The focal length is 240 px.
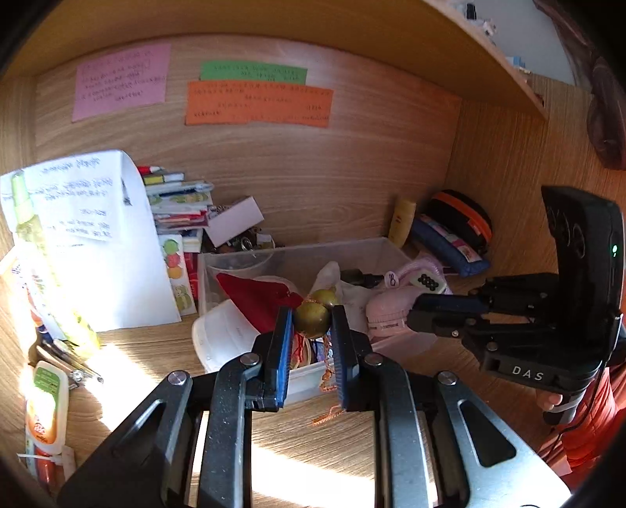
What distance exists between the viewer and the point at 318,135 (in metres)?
0.334

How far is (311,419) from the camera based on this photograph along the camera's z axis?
0.184 metres

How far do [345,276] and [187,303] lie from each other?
0.202 m

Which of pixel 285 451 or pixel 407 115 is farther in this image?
pixel 407 115

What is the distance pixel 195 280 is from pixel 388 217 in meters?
0.387

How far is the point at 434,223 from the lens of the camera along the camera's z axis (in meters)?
0.432

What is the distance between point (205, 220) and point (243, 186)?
4.65 inches

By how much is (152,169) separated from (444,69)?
17.90 inches

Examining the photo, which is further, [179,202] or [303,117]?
[303,117]

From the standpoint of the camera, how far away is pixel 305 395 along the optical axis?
196 mm

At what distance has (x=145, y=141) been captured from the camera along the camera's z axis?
234 millimetres

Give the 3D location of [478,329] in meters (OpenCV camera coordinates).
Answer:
(0.097, 0.044, 0.111)

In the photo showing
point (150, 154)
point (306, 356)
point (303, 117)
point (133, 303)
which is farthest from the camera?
point (303, 117)

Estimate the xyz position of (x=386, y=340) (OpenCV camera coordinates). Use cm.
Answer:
(6.1, 7.3, 18.5)

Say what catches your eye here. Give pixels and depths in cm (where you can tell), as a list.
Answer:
- clear plastic bin (297, 249)
- spray bottle (27, 218)
- tube (45, 406)
- small olive-brass gourd charm (313, 317): 11.0 cm

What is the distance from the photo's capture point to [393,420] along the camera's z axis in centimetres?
4.9

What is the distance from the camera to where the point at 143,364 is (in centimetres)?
19.3

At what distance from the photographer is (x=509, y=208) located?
0.346 m
